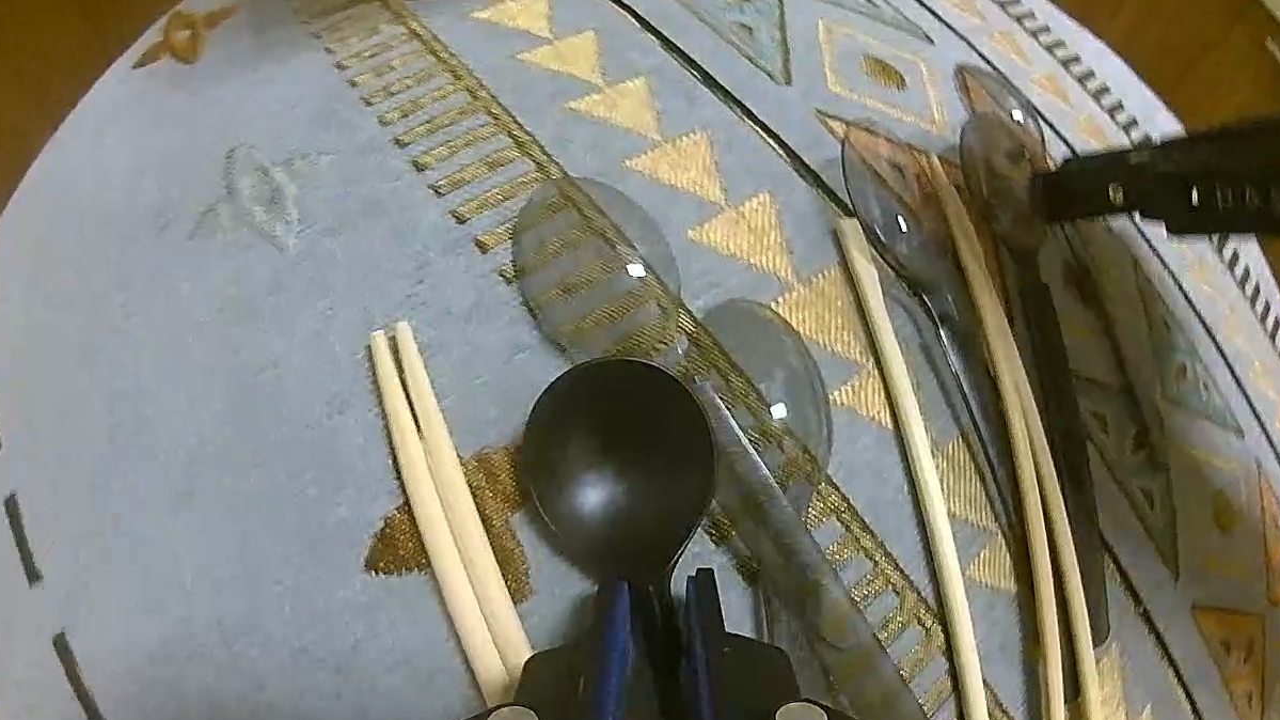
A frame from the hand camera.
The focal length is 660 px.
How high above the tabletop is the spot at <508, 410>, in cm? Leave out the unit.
0.0

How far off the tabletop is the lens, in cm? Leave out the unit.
13.6

